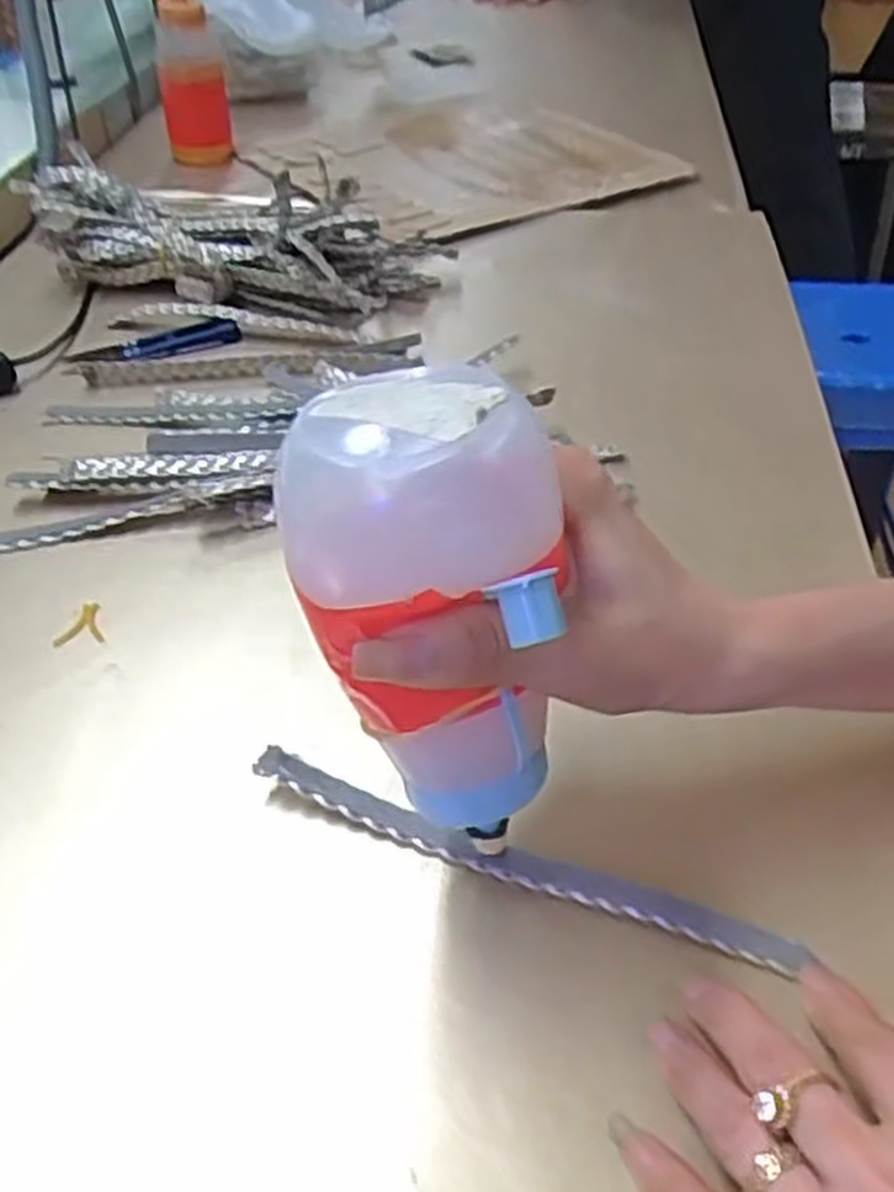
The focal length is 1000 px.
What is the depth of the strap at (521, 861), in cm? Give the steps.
Edges: (252, 763), (801, 969)
True span ≈ 19.3 cm
Span in the image = √((801 − 252)² + (969 − 763)²) = 586 px
Depth = focal length × true span / span in the image = 1000 × 19.3 / 586 = 32.9 cm
